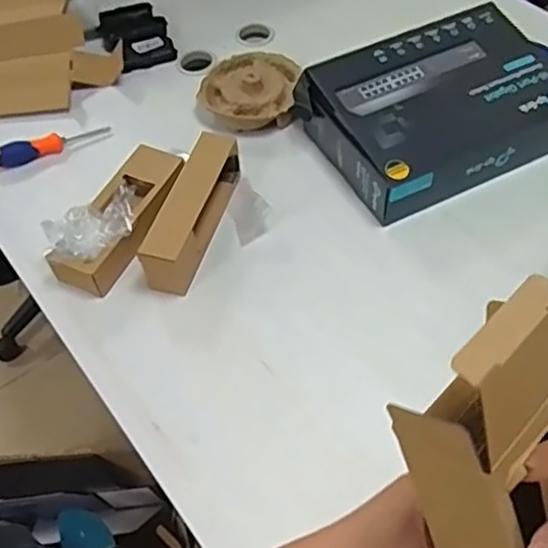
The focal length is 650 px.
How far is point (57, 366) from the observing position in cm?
175.4

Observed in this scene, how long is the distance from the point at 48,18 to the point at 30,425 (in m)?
1.022

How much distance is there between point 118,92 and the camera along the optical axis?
3.688 ft

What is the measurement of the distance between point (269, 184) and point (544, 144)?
1.331ft

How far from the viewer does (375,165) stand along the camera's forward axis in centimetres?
87.4

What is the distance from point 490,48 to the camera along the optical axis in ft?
3.182

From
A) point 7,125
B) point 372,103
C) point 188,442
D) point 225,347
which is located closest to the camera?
point 188,442

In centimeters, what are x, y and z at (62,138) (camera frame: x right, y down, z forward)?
(-33.3, -21.3, 105.0)

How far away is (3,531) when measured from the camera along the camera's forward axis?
89.2cm

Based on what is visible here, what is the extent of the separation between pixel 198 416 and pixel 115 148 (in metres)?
0.510

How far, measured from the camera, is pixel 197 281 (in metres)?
0.877

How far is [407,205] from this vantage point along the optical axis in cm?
89.0

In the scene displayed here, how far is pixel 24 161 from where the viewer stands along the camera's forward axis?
1036 millimetres

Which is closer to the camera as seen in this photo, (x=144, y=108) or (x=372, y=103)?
(x=372, y=103)

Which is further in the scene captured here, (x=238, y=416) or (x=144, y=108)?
(x=144, y=108)

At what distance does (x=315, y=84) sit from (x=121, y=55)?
39.3 cm

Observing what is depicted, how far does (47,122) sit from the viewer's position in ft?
3.572

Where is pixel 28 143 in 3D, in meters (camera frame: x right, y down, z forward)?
(-0.381, -0.203, 1.034)

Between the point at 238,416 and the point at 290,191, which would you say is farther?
the point at 290,191

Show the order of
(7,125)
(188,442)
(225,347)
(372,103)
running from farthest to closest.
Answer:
(7,125) > (372,103) > (225,347) > (188,442)

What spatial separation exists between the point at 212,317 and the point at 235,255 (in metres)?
0.099

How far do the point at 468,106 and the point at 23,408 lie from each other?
4.439 ft

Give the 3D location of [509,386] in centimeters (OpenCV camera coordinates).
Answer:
(9.9, 4.7, 26.9)
